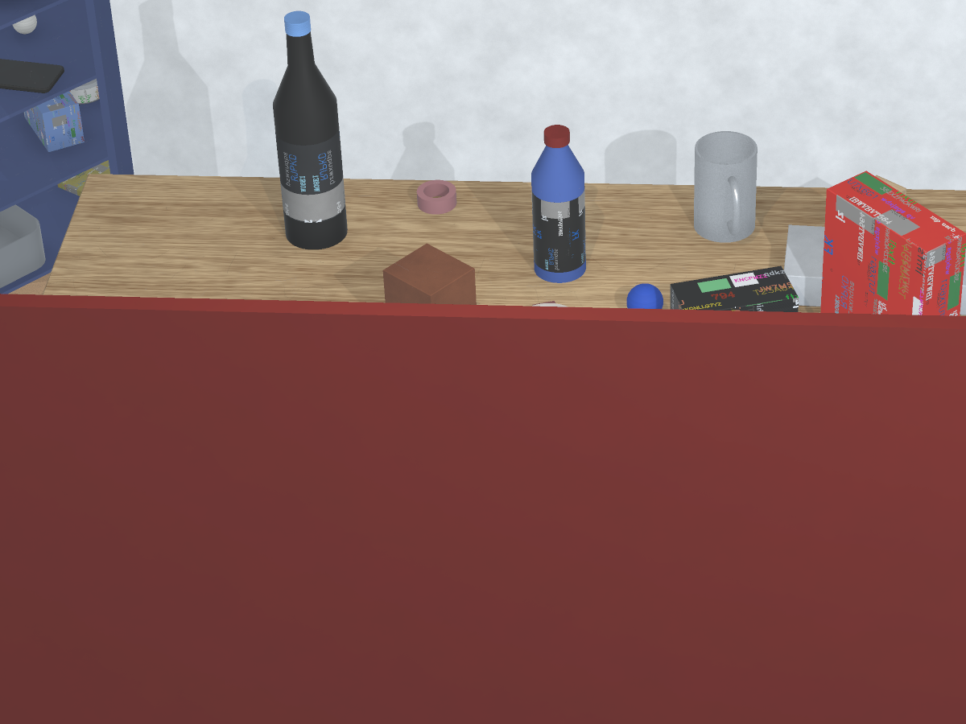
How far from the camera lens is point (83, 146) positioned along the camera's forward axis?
169.73 inches

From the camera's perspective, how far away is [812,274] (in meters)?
3.046

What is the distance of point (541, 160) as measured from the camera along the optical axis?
10.004 ft

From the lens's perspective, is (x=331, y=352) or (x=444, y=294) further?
(x=444, y=294)

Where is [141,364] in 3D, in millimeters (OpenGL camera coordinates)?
(-327, -2, -2523)

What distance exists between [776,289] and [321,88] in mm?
585

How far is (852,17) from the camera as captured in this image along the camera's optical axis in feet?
11.166

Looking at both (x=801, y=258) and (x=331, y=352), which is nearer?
(x=331, y=352)

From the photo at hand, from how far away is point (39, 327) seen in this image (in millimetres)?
2508

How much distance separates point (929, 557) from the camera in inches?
101.58

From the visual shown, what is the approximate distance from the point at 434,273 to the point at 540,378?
535 mm

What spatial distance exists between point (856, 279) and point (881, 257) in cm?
6.4

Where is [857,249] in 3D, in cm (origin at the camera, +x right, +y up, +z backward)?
(41.2, 12.4, -289.8)

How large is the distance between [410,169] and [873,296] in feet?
2.954

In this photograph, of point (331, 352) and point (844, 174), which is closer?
point (331, 352)

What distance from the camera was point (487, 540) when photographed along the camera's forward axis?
2.620m

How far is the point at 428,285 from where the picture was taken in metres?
2.982
